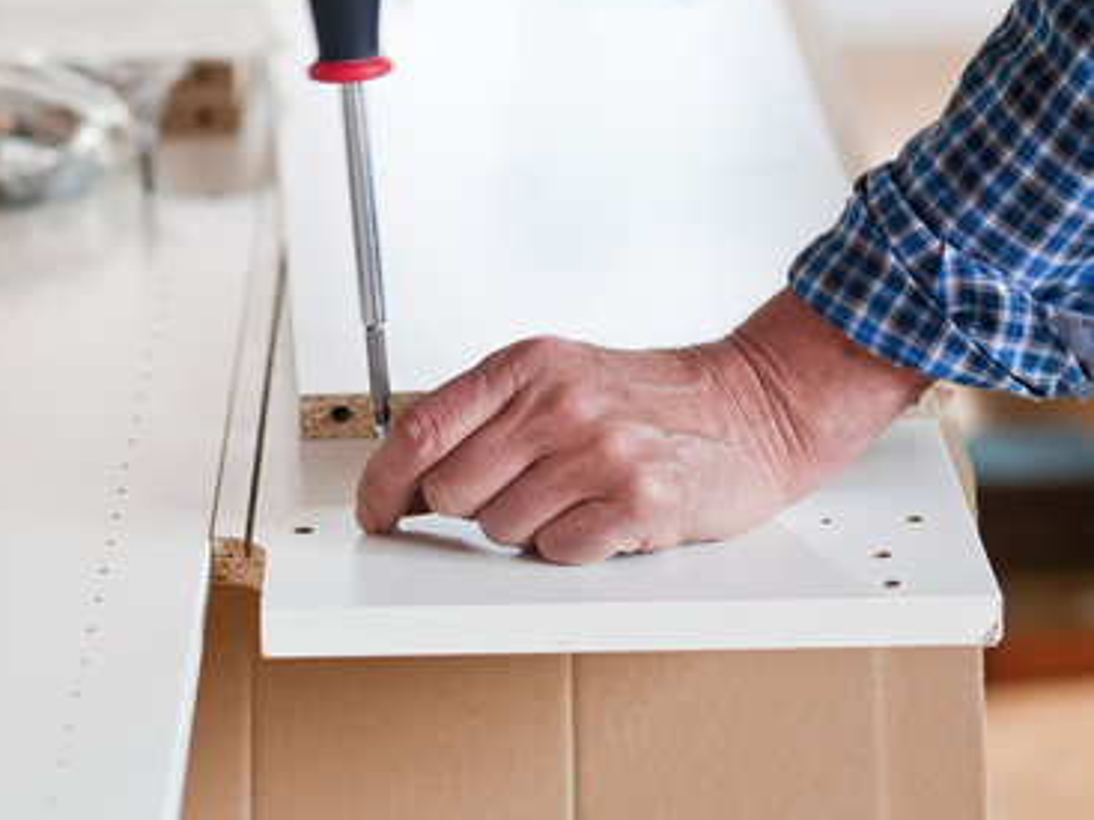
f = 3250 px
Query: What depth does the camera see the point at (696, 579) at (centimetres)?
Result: 121.1
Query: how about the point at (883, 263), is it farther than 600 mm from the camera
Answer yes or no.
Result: yes
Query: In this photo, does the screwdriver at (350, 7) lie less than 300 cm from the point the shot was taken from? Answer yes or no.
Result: yes
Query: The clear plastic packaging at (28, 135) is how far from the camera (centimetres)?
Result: 161.9
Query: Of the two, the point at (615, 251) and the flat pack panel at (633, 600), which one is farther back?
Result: point at (615, 251)
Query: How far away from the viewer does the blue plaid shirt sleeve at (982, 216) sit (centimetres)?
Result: 126.2
